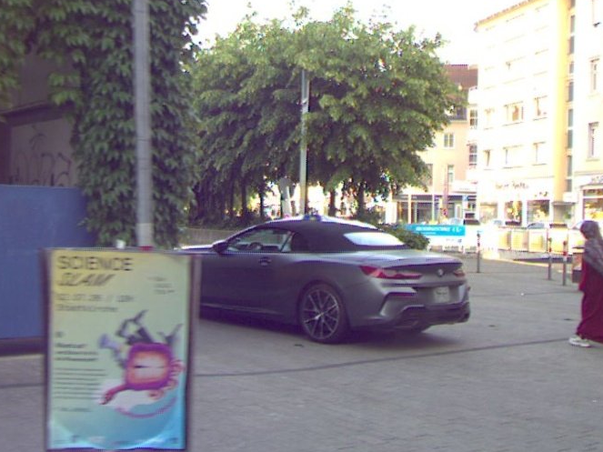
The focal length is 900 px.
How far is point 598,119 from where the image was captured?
59285mm

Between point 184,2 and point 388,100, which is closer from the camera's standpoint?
point 184,2

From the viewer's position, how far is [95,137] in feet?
28.0

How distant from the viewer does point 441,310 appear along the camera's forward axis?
1052cm

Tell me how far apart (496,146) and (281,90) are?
49084 millimetres

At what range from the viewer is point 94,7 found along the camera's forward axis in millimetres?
8451

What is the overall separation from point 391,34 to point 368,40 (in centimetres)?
111

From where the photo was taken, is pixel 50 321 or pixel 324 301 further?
pixel 324 301

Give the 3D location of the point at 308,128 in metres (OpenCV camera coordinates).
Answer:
(0.15, -2.55, 24.51)

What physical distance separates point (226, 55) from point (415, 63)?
6.12 meters

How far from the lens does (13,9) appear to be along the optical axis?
8.00 metres

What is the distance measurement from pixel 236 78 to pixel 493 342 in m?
17.7

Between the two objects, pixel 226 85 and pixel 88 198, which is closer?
pixel 88 198

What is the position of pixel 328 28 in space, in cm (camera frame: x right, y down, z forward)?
(71, -529, 2521)

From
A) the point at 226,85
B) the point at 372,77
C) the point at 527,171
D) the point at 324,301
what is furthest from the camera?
the point at 527,171

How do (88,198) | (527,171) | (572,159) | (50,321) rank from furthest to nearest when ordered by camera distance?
(527,171), (572,159), (88,198), (50,321)

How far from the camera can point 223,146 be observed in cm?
2815

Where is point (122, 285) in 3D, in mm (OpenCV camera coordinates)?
(-792, 250, 3881)

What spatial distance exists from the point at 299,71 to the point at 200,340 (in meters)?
16.0

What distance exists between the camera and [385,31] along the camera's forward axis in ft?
85.4

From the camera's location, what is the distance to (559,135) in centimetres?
6488

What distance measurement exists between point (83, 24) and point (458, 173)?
68.5m

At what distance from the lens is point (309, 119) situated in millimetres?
24533
